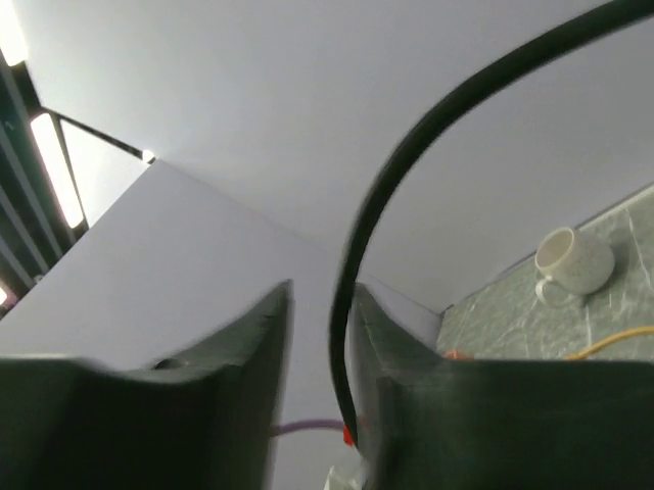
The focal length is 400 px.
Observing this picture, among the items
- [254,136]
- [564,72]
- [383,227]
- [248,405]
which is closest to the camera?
[248,405]

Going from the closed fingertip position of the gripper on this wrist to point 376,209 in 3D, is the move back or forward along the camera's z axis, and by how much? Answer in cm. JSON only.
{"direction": "back", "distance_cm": 2.9}

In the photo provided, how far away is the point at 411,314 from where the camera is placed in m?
1.120

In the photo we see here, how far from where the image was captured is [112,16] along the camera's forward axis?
0.771 m

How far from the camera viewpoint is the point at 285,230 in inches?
43.31

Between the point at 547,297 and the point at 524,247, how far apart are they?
24.3cm

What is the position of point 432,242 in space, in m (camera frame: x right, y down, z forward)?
(0.228, -0.001, 0.934)

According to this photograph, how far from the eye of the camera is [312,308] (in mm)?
1023

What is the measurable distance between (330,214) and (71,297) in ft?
1.948

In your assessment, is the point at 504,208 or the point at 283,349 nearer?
the point at 283,349

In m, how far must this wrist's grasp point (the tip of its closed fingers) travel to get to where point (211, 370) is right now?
0.082

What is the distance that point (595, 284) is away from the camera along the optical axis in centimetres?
60.0

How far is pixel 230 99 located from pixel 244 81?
6.6 centimetres

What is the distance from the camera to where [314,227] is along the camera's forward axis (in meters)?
1.048

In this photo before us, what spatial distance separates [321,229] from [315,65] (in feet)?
1.436

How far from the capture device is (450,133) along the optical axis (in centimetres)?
70.6

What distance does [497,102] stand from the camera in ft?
2.080

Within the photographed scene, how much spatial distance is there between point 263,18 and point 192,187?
0.515 m

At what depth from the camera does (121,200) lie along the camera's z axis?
38.21 inches

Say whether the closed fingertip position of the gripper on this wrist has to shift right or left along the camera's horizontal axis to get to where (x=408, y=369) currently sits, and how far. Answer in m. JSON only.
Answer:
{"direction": "right", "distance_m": 0.019}

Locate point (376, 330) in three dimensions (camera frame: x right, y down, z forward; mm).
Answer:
(10, 21, 97)

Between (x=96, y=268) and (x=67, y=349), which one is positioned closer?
(x=67, y=349)

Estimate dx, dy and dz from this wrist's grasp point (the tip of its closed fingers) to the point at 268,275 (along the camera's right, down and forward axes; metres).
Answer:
(-0.163, 0.063, 0.872)

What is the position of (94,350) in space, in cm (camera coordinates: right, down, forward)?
(-48.7, 21.9, 80.8)

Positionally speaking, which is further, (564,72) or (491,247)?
(491,247)

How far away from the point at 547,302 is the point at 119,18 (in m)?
0.927

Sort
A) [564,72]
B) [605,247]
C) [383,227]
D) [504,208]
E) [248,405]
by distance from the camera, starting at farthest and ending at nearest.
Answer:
[383,227]
[504,208]
[605,247]
[564,72]
[248,405]
